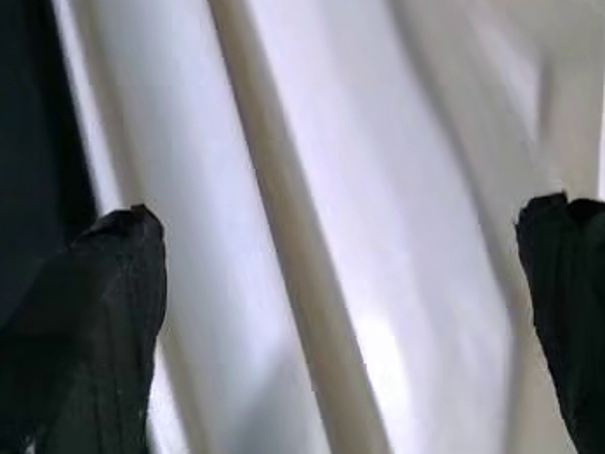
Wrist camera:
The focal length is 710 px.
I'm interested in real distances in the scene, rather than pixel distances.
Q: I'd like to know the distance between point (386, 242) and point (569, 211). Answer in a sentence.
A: It's about 9.6 cm.
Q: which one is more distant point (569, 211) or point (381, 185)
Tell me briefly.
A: point (381, 185)
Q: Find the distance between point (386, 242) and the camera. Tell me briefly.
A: Roughly 18.6 cm from the viewpoint.
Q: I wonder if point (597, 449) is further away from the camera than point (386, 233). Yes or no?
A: No
